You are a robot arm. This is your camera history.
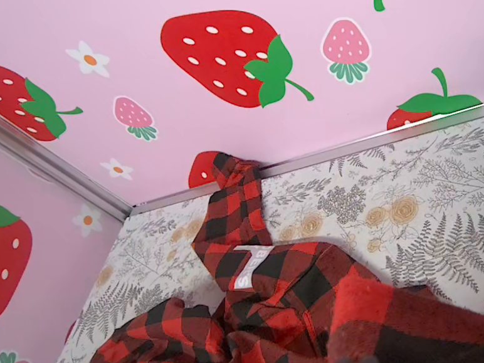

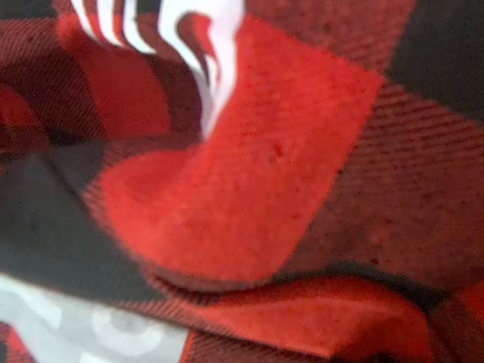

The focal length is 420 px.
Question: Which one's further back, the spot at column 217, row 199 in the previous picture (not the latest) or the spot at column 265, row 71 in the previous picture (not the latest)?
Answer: spot at column 217, row 199 in the previous picture (not the latest)

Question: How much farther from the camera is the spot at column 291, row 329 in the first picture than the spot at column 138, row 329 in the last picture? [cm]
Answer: 40.2

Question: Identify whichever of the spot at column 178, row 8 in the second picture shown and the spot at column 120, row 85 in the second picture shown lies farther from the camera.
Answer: spot at column 120, row 85 in the second picture shown

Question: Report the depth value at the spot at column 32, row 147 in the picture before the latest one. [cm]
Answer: 92.5

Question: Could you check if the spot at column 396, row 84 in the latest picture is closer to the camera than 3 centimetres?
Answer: No

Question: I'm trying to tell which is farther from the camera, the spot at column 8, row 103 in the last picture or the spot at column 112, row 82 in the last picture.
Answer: spot at column 8, row 103 in the last picture

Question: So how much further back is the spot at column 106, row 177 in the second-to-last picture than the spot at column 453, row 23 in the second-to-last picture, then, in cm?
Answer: 50.6

